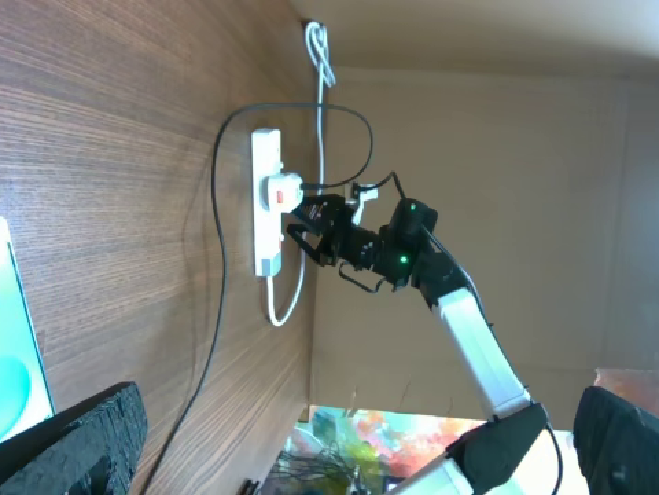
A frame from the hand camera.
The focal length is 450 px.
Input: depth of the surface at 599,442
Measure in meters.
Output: ~0.082m.
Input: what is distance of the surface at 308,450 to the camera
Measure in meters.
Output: ~2.660m.
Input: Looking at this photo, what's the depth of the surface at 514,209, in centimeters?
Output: ~93.1cm.
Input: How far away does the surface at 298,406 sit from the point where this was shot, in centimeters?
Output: ~98.1cm.
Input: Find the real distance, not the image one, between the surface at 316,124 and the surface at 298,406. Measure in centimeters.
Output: ~59.9cm.
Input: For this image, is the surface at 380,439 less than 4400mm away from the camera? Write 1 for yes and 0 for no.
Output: 1
